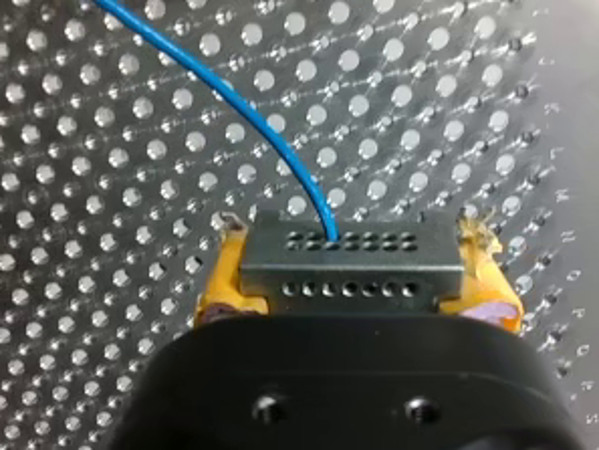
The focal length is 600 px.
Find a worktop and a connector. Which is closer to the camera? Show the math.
Worktop: pixel (75, 271), depth ≈ 32.0 cm
Connector: pixel (347, 275), depth ≈ 11.7 cm
Comparison: 11.7 < 32.0
Closer to the camera: connector
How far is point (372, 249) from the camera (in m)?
0.123
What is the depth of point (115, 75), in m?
0.284
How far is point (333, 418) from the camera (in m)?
0.071
